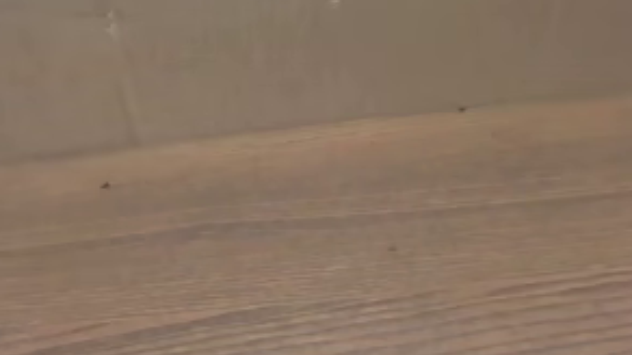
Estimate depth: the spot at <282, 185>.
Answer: About 55.0 cm.
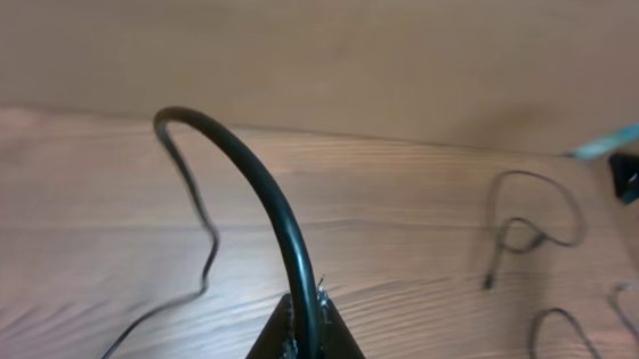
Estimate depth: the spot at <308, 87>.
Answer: About 53.5 cm.
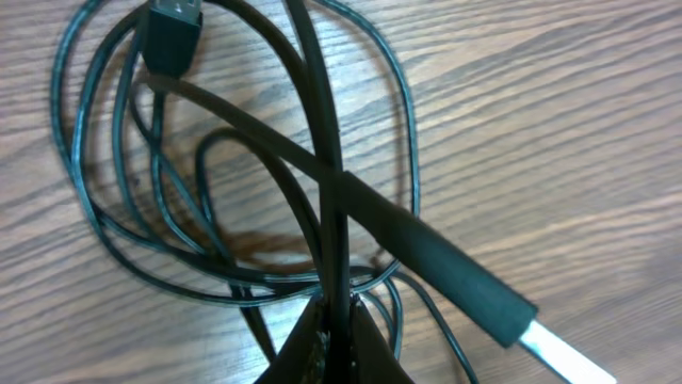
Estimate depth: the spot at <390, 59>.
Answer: About 17.7 cm.
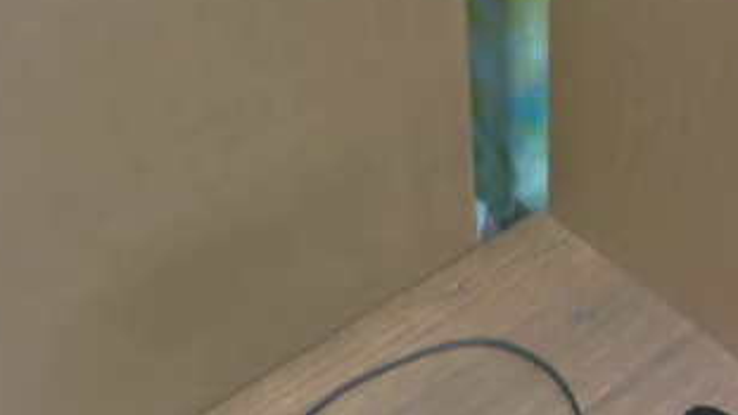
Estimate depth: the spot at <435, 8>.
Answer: About 52.2 cm.
